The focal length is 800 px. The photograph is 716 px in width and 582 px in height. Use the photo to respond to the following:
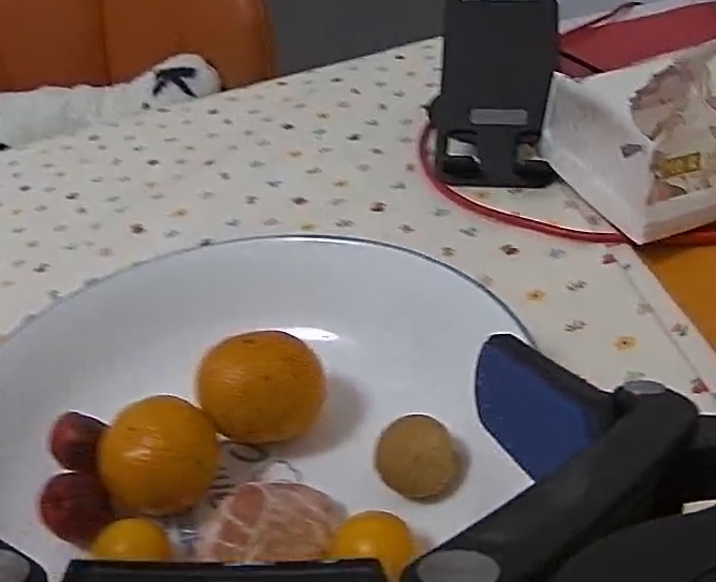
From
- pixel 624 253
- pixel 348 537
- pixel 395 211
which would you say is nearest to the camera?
pixel 348 537

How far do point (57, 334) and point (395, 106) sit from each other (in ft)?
0.93

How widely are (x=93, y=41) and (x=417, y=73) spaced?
47.2 cm

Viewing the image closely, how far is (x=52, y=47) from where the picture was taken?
33.12 inches

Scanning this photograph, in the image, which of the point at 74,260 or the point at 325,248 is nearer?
the point at 325,248

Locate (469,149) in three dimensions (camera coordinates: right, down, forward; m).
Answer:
(0.059, -0.073, 0.416)

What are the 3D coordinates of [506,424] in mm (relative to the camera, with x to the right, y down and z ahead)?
(24, 22, 126)

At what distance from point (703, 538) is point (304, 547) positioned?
0.18 m

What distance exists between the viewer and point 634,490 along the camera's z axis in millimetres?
78

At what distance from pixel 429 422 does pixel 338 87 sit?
13.60 inches

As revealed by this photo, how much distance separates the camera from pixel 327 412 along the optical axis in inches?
11.31

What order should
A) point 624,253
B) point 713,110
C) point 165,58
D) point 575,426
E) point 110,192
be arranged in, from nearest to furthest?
point 575,426
point 713,110
point 624,253
point 110,192
point 165,58

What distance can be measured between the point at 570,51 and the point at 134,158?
1.020ft

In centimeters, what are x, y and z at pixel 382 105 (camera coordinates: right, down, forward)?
(1.7, -11.8, 50.9)

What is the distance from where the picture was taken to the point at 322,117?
0.51m

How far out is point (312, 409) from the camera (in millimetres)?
267

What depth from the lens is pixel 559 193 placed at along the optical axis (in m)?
0.39

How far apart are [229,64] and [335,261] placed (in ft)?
1.55

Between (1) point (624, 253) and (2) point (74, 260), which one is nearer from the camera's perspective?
(1) point (624, 253)

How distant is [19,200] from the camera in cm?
47.9

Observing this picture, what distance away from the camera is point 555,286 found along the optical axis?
33.4cm

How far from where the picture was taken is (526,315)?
32.2 centimetres

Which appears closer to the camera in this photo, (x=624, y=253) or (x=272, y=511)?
(x=272, y=511)
